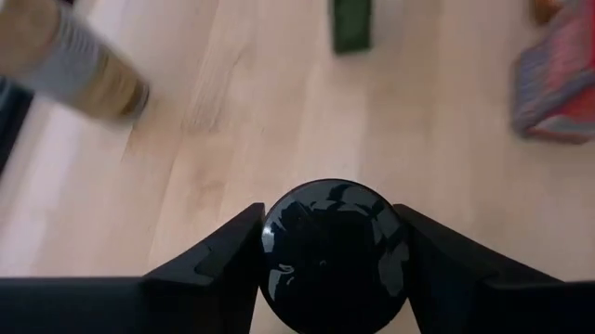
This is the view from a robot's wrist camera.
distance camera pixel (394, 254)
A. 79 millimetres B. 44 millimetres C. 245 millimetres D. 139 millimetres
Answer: A
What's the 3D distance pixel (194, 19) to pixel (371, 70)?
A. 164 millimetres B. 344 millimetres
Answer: A
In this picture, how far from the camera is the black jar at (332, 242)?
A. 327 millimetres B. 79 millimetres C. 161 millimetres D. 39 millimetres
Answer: B
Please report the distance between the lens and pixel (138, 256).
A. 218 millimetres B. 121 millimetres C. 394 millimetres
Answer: A
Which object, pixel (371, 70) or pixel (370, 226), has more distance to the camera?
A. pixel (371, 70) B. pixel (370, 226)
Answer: A
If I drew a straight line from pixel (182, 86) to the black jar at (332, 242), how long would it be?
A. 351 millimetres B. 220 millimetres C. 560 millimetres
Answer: B
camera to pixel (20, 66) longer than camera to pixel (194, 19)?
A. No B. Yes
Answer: A
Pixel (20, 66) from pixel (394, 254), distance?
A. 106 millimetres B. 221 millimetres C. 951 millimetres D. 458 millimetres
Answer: B
